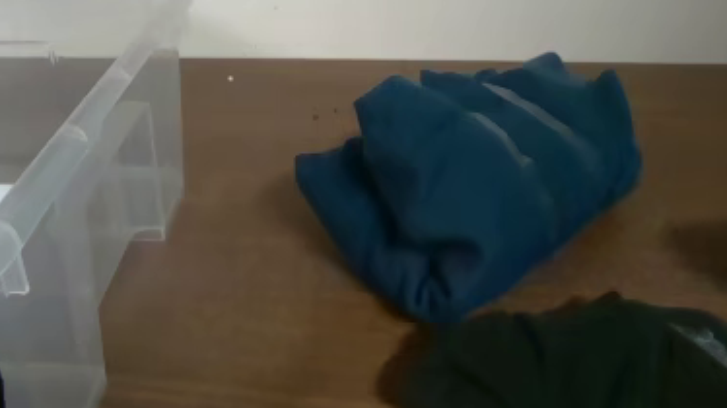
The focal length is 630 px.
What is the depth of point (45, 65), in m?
0.43
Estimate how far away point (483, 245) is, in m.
0.29
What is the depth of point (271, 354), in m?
0.31
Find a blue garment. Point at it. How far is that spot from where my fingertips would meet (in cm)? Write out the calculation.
Where the fingertips would meet: at (298, 373), depth ≈ 9.5 cm
Blue garment: at (492, 156), depth ≈ 30.5 cm
Ahead = object depth - fingertip depth = 30.5 - 9.5 = 21.0 cm
Right of the fingertips ≈ 9.4 cm
Down from the fingertips ≈ -2.8 cm
Distance = √(ahead² + right² + down²) = √(21.0² + 9.4² + (-2.8)²) = 23.2 cm
